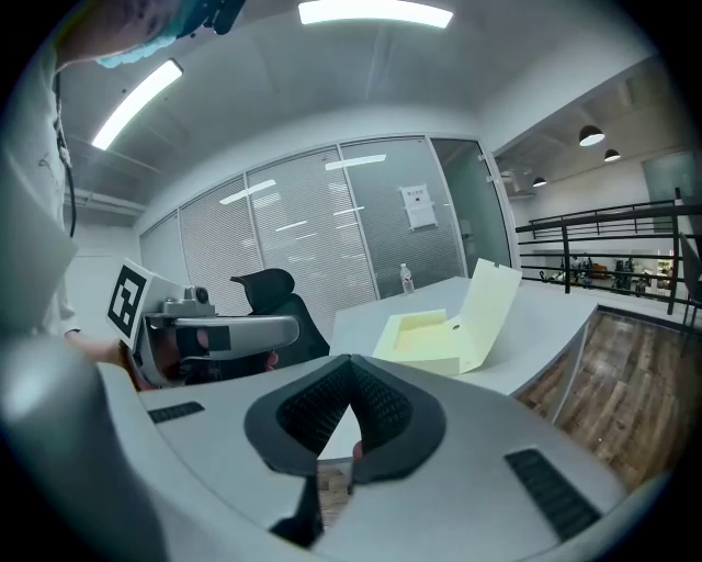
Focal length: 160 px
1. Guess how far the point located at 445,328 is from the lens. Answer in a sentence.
Measured from the camera, the point located at 445,328 is 0.56 metres away.
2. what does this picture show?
it's a wide fisheye view from a gripper in an office, facing a table with an open pale yellow box and a bottle on it.
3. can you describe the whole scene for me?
a gripper with dark, ridged jaws reaches out in front of a light table that has an open pale yellow box and a clear bottle on it. on the left, someone is holding another device with a black and white square marker on it, near a dark office chair. behind the table there's a glass partition with a paper sign, and on the right a black railing with a wood-look floor.
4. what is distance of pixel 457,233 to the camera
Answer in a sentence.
As far as I can tell, pixel 457,233 is 1.67 metres from the camera.
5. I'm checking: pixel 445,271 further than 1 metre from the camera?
yep
